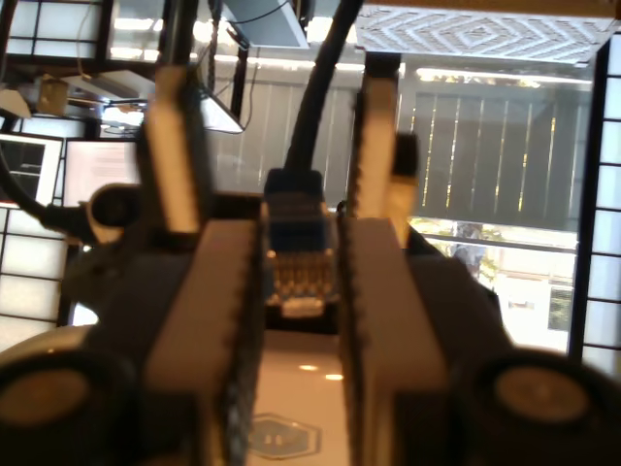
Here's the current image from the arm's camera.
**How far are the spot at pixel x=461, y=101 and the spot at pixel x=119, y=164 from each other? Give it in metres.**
1.90m

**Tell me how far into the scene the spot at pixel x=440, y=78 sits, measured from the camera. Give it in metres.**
3.21m

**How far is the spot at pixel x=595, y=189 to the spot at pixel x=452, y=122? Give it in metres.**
1.02m

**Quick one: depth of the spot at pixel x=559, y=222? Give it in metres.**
3.15m

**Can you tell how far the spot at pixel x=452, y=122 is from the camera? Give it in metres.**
3.23m

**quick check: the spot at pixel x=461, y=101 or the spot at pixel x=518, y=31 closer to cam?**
the spot at pixel x=518, y=31

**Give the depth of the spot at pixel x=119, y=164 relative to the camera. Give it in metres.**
2.15m

